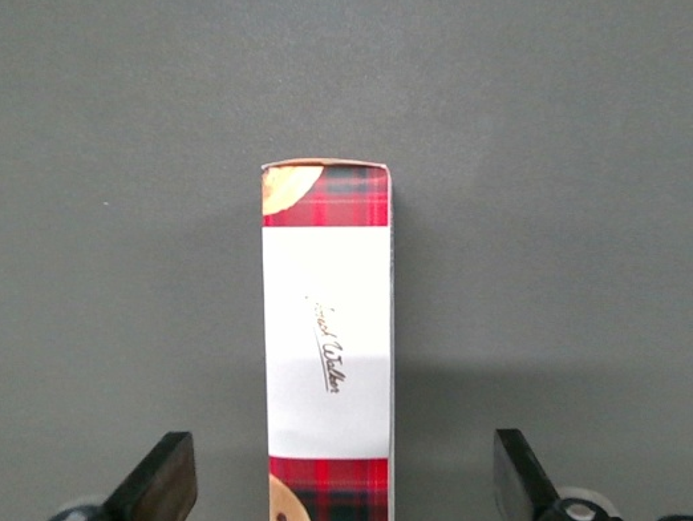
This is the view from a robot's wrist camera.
Give the along-axis distance from the fingertip plane to the red cookie box near (x=325, y=367). Tell me briefly.
=> Approx. 0.3 inches.
